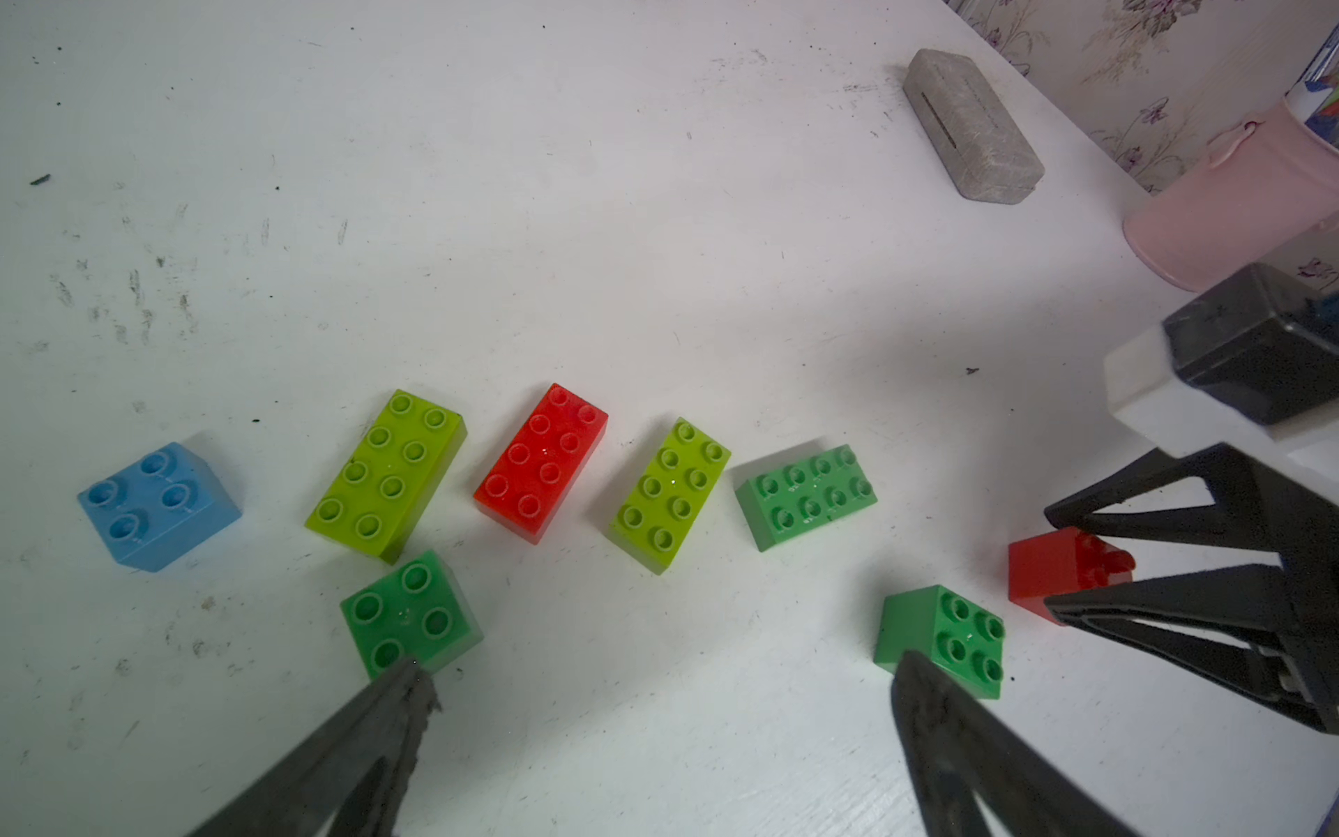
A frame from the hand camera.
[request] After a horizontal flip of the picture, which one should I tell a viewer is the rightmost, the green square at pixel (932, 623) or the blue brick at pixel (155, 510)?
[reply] the blue brick
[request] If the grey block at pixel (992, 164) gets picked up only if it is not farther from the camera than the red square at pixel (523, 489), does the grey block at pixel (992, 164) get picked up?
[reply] no
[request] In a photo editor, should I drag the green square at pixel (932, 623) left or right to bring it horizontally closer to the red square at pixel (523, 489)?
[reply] left
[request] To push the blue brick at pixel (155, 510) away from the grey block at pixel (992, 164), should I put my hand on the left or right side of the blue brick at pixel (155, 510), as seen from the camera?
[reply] right
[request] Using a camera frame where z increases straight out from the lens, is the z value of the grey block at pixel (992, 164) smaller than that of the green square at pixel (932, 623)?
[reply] no
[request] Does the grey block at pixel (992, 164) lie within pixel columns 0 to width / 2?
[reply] no
